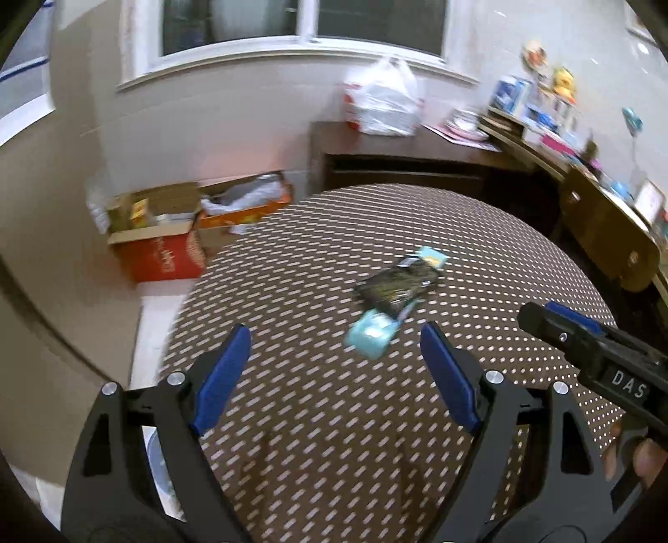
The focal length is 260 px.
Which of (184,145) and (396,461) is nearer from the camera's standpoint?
(396,461)

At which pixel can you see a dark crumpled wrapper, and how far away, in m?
(396,284), 0.225 m

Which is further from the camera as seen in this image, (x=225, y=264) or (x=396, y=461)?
(x=225, y=264)

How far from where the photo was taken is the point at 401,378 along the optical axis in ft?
0.578

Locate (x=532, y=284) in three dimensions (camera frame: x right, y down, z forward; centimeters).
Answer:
(24.8, 3.4, 25.6)

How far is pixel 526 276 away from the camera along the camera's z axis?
0.267 m

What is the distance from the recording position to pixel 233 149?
3.218 ft

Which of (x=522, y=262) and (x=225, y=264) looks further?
(x=522, y=262)

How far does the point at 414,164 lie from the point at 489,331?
2.135 ft

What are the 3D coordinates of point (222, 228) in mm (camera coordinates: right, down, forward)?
(-423, -107, 889)

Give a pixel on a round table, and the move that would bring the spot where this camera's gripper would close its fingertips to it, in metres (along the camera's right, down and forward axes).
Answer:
(317,417), offset (-0.013, 0.074, 0.020)

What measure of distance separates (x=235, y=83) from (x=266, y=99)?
5.93 inches

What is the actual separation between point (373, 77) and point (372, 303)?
2.821 ft

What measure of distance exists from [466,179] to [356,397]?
84.0 cm

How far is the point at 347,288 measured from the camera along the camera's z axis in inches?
9.46

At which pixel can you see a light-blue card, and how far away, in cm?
(432, 255), 27.8 cm

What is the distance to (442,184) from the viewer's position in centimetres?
77.7

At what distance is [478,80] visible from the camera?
89.4 centimetres

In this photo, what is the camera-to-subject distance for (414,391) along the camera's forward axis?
16.8cm

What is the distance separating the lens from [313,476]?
4.67 inches

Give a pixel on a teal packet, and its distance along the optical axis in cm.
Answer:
[371,336], 19.4 cm
